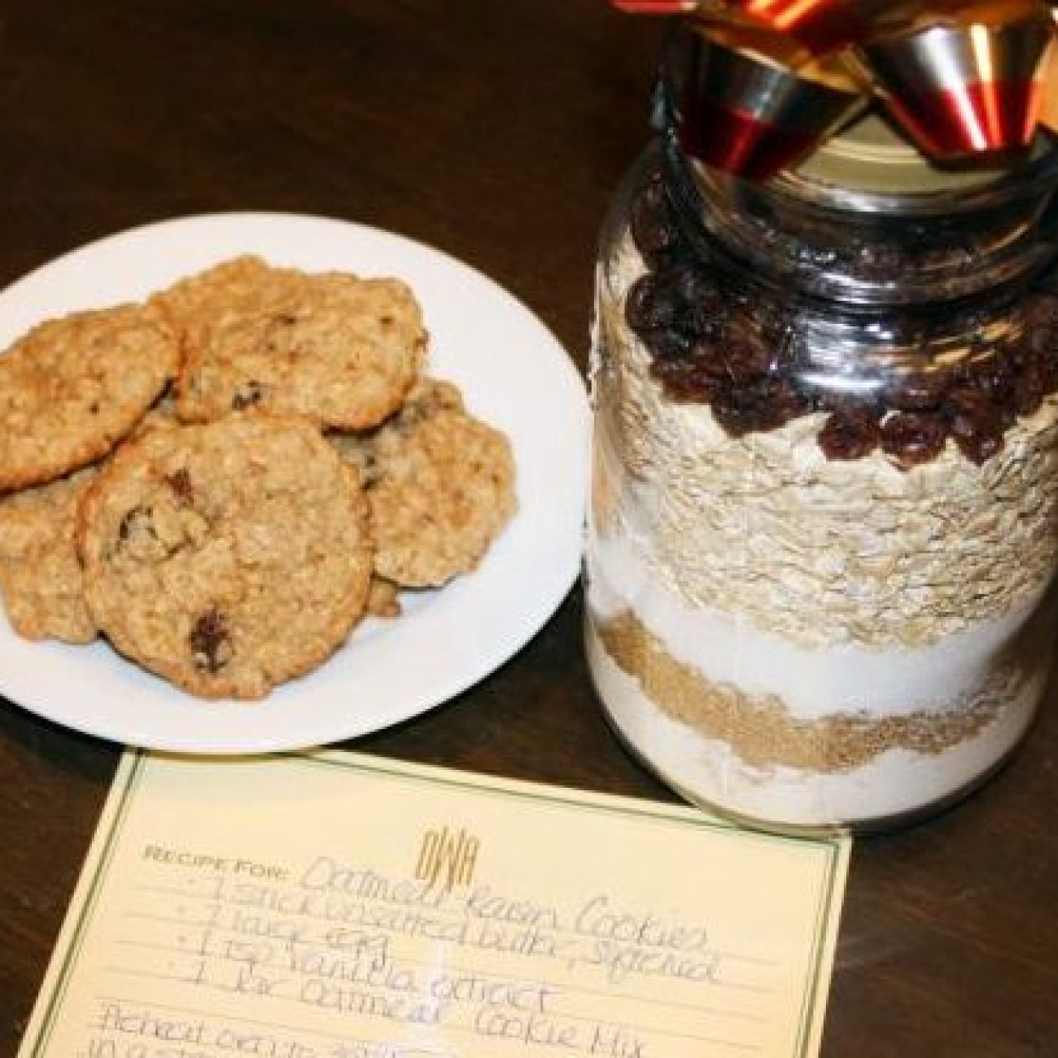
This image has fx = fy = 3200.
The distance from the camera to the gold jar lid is 59.3 centimeters.
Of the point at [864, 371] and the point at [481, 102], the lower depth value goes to the point at [864, 371].
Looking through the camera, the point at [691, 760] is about 71.4 centimeters away.
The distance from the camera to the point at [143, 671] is 73.5 centimeters.
